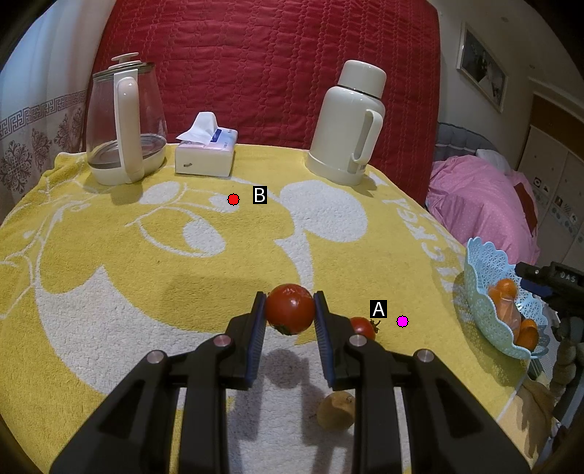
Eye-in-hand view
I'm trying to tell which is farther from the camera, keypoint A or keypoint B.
keypoint B

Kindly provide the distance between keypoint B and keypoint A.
247 mm

